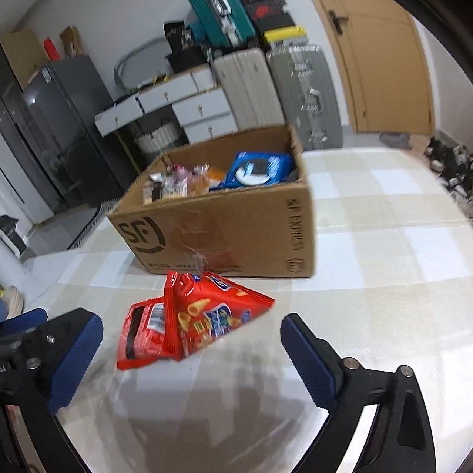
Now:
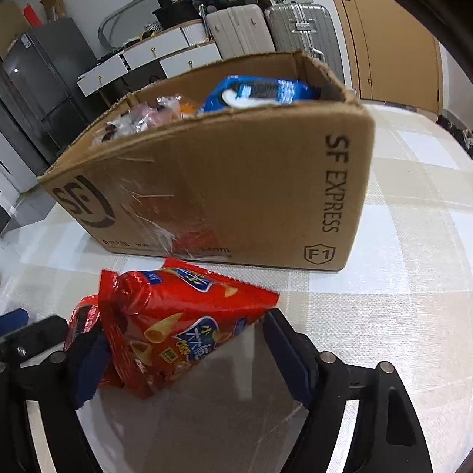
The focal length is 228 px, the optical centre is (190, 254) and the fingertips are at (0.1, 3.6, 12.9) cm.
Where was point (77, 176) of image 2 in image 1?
[144, 217]
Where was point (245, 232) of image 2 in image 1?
[249, 252]
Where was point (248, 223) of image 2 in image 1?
[250, 246]
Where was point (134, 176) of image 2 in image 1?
[185, 220]
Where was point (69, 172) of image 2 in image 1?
[138, 213]
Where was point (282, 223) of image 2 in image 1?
[269, 244]
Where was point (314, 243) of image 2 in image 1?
[290, 258]
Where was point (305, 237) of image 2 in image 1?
[285, 254]
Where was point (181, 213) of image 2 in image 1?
[211, 243]
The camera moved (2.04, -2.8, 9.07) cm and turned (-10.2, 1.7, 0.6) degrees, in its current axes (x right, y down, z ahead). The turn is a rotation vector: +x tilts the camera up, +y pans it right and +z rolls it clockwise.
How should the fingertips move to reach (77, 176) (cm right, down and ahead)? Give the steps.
Match in image 1: (144, 217)
Lens distortion: too large to triangulate
Depth by eye ≈ 13.0 cm
Right of the camera ≈ -7.4 cm
Down from the camera ≈ -5.1 cm
From the fingertips = (right, down, depth) − fingertips = (-7.4, -5.1, 13.0) − (0.1, 3.6, 12.9) = (-7.5, -8.7, 0.1) cm
Is that point where the fingertips would close? no
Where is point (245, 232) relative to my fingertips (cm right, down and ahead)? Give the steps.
Match in image 1: (249, 252)
Lens distortion: too large to triangulate
Depth by eye ≈ 13.1 cm
Right of the camera = (x − centre x) × depth / focal length = (245 − 190) × 13.1 / 228 = 3.2 cm
Down from the camera = (y − centre y) × depth / focal length = (232 − 254) × 13.1 / 228 = -1.3 cm
From the fingertips = (right, down, depth) − fingertips = (3.2, -1.3, 13.1) − (0.1, 3.6, 12.9) = (3.1, -4.9, 0.2) cm
Is that point where the fingertips would close? no
